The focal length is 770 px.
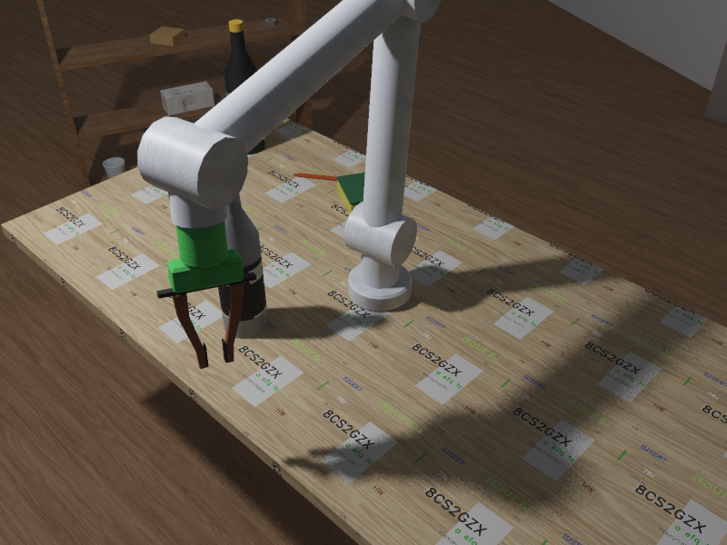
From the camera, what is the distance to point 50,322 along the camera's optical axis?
7.910 feet

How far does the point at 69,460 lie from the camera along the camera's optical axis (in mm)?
1988

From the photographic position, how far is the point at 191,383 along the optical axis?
1.216 m

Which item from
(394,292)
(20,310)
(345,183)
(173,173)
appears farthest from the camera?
(20,310)

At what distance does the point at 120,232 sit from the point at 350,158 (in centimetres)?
54.7

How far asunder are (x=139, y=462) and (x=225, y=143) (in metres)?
1.349

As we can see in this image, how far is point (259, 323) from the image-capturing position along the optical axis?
1293 mm

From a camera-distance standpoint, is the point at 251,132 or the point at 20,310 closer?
the point at 251,132

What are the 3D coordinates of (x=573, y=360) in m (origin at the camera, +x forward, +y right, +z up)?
(1.255, 0.344, -0.143)

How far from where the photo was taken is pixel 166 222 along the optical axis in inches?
62.09

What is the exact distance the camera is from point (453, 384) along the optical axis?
121.3cm

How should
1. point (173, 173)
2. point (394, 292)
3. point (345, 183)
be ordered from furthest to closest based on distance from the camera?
point (345, 183) → point (394, 292) → point (173, 173)

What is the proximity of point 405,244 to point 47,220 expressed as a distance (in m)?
0.778

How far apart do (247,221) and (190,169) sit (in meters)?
0.342

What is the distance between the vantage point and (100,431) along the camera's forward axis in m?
2.062

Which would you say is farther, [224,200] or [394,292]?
[394,292]

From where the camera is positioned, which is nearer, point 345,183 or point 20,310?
point 345,183

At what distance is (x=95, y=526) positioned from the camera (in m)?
1.833

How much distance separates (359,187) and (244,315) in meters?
0.464

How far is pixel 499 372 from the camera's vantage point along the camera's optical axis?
4.045 ft

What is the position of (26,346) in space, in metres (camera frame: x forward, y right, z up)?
(2.326, -1.020, -0.224)

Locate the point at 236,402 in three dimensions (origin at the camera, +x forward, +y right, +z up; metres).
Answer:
(1.184, -0.195, -0.201)

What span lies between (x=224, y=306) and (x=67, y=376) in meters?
1.169
